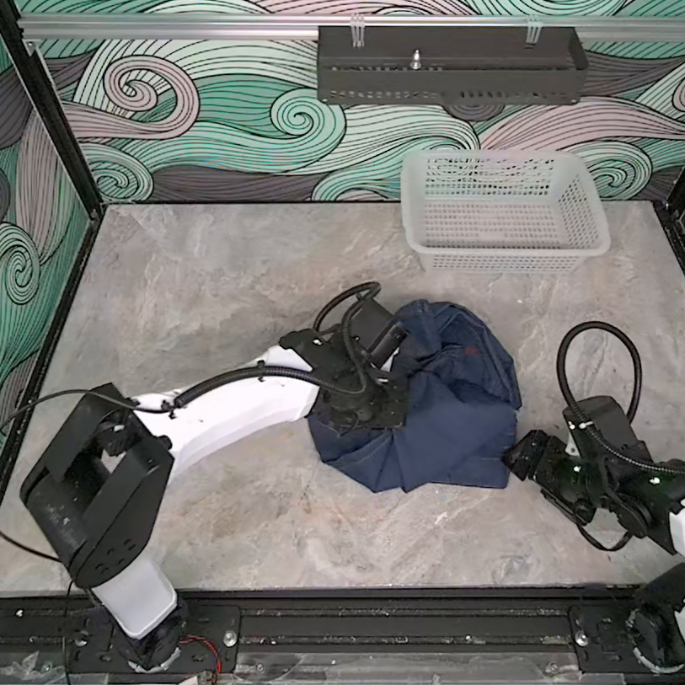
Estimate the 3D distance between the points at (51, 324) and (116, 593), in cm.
68.4
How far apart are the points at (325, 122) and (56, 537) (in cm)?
85.0
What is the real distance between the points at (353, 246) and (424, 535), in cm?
53.8
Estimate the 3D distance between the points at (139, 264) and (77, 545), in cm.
76.8
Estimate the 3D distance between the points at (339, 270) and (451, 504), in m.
0.46
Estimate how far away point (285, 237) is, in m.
1.21
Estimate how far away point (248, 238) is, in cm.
119.6
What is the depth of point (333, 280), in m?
1.13
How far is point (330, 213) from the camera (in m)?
1.24
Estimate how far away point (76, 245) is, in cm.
121.9
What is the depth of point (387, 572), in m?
0.81
